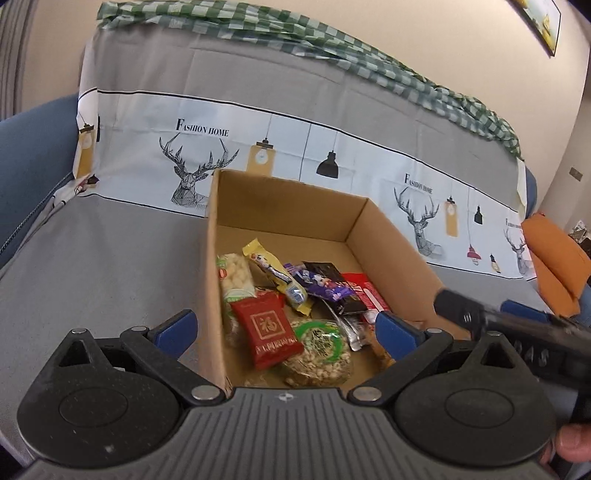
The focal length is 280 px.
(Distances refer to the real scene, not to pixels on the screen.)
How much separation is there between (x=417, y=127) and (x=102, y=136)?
85.1 centimetres

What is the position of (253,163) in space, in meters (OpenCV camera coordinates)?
(-0.080, -0.195, 0.617)

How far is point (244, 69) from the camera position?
541 millimetres

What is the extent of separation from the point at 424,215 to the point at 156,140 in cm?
73.9

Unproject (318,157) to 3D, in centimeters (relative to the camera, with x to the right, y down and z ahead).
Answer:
(7.6, -21.9, 64.9)

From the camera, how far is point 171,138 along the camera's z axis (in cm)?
55.1

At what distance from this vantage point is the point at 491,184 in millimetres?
841

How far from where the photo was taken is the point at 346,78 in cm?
60.3

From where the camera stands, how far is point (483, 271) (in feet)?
2.396

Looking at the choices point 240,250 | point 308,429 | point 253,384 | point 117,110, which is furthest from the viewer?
point 117,110

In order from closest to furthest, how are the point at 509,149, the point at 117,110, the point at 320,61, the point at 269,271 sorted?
1. the point at 269,271
2. the point at 117,110
3. the point at 320,61
4. the point at 509,149

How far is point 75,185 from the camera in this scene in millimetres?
431

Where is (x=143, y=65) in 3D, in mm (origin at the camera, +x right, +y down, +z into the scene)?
(-334, -419, 467)

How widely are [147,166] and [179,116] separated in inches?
5.33

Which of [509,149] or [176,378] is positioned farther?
[509,149]

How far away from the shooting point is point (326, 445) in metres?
0.043

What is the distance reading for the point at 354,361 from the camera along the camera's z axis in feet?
1.015

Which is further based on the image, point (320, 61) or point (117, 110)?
point (320, 61)

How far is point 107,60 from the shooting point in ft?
1.369

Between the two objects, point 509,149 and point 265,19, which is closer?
point 265,19

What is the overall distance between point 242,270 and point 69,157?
0.437 m

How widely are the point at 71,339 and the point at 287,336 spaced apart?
21.4cm

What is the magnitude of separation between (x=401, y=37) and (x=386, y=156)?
0.477 meters
